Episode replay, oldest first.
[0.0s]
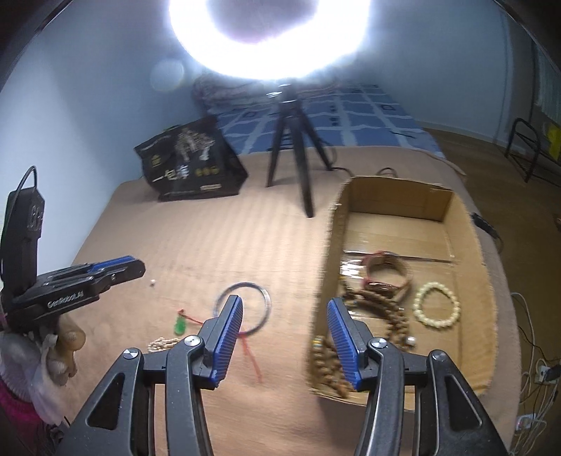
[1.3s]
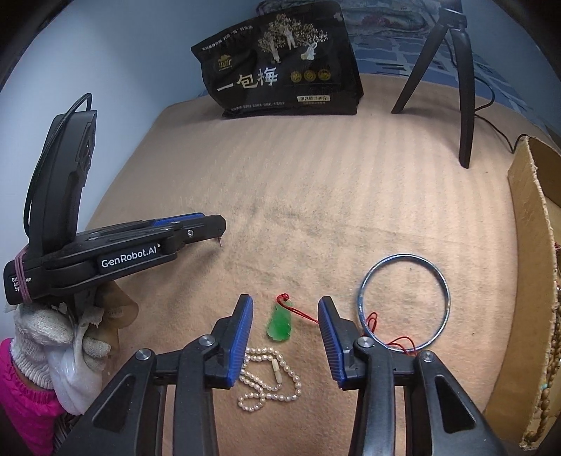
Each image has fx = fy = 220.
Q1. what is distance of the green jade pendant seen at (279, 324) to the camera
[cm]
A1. 14.9

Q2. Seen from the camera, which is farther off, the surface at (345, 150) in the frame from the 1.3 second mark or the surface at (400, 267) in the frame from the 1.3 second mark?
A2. surface at (345, 150) in the frame from the 1.3 second mark

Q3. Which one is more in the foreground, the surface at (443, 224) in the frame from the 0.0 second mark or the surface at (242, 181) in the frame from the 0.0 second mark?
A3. surface at (443, 224) in the frame from the 0.0 second mark

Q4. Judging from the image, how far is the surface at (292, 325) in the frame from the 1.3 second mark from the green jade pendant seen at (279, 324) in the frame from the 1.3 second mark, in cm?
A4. 0.9

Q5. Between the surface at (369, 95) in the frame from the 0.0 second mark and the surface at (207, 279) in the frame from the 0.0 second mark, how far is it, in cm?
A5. 108.0

